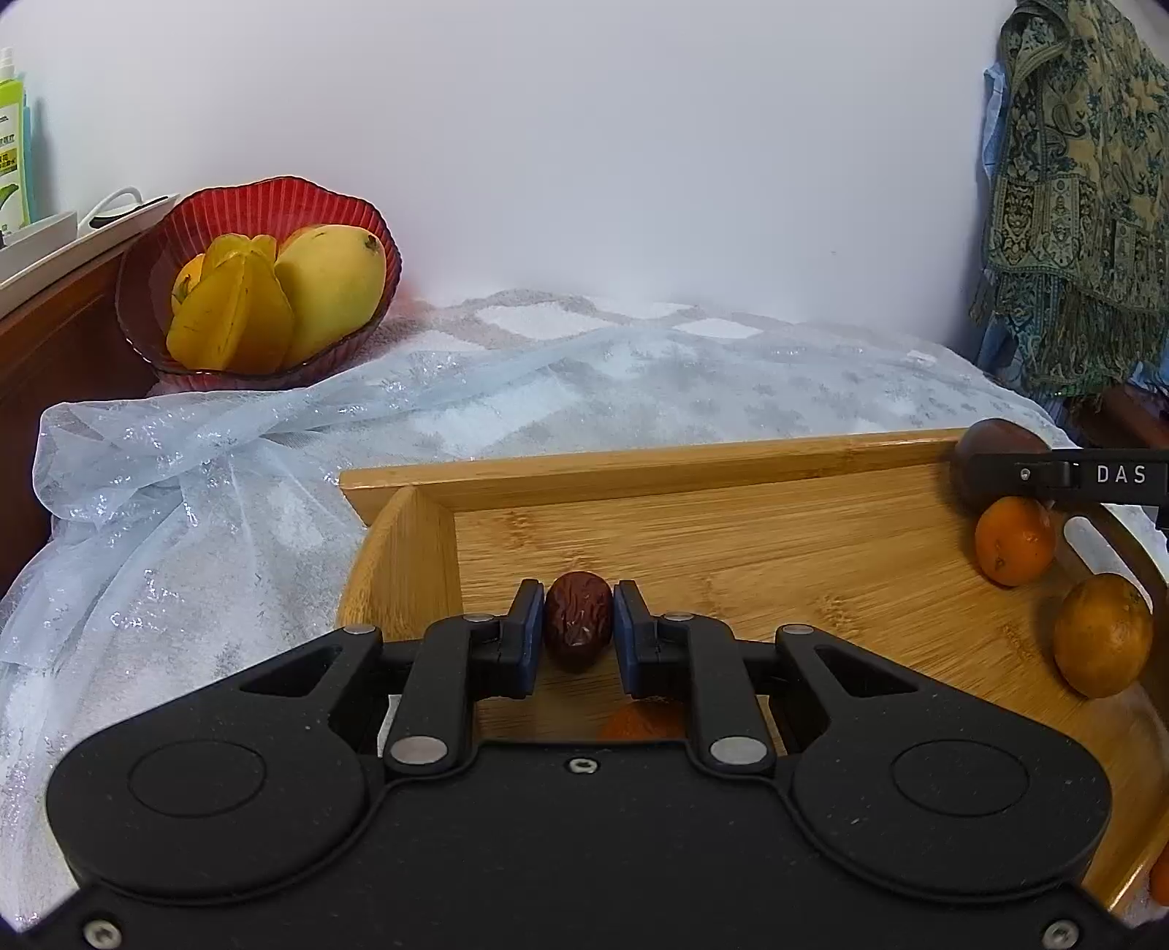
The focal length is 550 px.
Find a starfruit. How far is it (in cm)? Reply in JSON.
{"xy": [234, 315], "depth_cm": 24.8}
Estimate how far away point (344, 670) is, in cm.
7.8
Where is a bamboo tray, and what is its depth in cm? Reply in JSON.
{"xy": [658, 468], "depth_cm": 21.6}
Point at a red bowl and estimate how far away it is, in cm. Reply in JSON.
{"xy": [256, 209], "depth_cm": 34.9}
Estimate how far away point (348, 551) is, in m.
0.19
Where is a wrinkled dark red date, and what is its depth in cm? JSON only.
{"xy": [579, 633], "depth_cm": 14.3}
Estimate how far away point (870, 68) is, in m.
0.41
